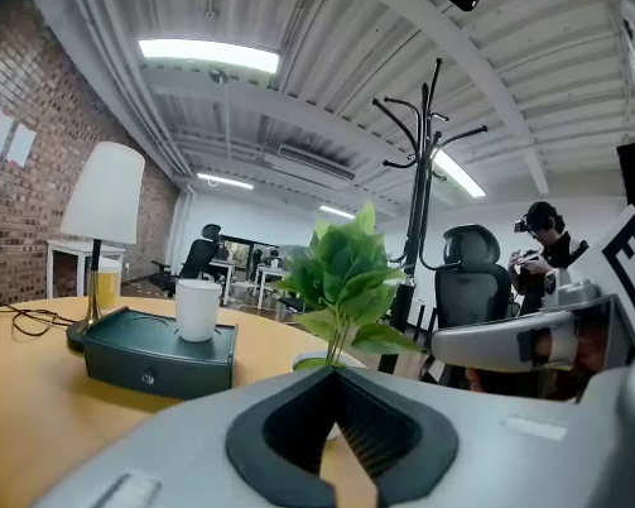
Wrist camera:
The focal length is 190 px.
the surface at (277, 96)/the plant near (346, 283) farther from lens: the surface at (277, 96)
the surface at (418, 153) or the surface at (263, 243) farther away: the surface at (263, 243)
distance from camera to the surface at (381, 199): 442 cm
